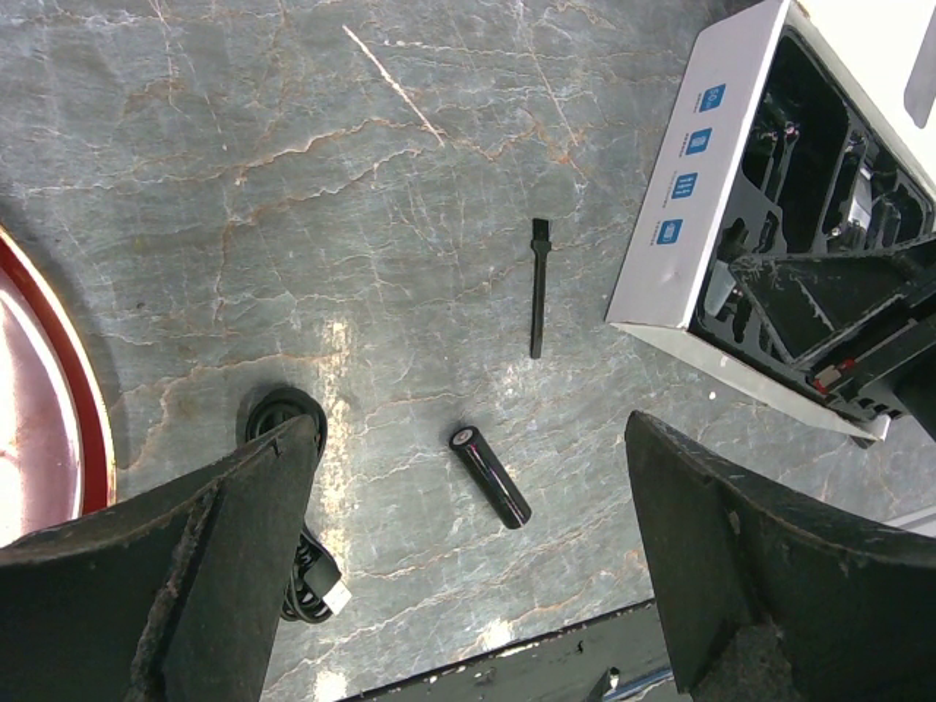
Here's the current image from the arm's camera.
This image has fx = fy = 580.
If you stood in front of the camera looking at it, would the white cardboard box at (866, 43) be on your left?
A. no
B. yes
B.
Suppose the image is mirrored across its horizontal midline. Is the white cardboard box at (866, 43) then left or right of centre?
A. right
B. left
A.
